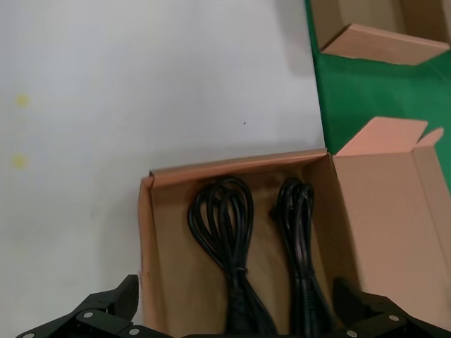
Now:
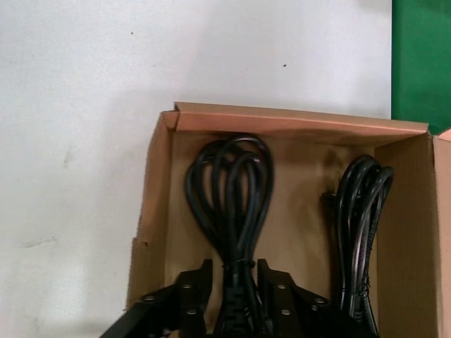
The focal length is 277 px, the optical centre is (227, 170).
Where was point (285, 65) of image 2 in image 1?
[244, 123]
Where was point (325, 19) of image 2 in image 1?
[269, 85]
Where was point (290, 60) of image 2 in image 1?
[248, 118]
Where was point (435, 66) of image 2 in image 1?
[350, 110]
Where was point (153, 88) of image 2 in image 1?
[151, 149]
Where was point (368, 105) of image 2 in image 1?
[307, 143]
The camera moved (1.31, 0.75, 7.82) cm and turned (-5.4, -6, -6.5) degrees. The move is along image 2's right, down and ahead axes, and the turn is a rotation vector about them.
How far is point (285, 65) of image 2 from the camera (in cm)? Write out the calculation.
In image 1: (244, 123)
Lens distortion: small
With the camera's turn undone = (244, 123) rotated by (5.4, 6, 6.5) degrees = (281, 99)
Disparity in y = 99 − 65 = 34 px
Pixels from centre = 99 − 170 = -71 px
Depth = (focal length × move down − pixels from centre × move ahead) ÷ disparity = (277 × 0.75 − (-71) × 7.82) ÷ 34 = (207.75 − (-555.22)) ÷ 34 = 762.97 ÷ 34 = 22.4 cm
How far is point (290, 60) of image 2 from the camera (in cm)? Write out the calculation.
In image 1: (248, 118)
Lens distortion: small
With the camera's turn undone = (248, 118) rotated by (5.4, 6, 6.5) degrees = (286, 94)
Disparity in y = 94 − 60 = 34 px
Pixels from centre = 94 − 170 = -76 px
Depth = (focal length × move down − pixels from centre × move ahead) ÷ disparity = (277 × 0.75 − (-76) × 7.82) ÷ 34 = (207.75 − (-594.32)) ÷ 34 = 802.07 ÷ 34 = 23.6 cm
